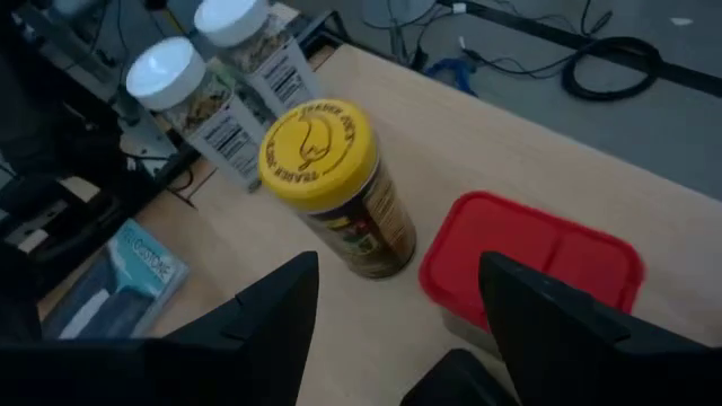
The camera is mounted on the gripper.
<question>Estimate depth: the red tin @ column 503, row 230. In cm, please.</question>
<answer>That's 13.4 centimeters.</answer>
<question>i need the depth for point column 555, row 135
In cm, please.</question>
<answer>Looks like 23.3 centimeters.</answer>
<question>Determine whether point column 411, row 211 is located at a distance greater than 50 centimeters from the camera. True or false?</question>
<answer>False.</answer>
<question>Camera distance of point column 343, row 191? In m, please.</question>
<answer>I'd estimate 0.138 meters.</answer>
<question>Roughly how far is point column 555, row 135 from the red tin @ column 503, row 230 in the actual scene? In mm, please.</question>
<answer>approx 132 millimeters</answer>
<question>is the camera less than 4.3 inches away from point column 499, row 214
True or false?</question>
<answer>False.</answer>
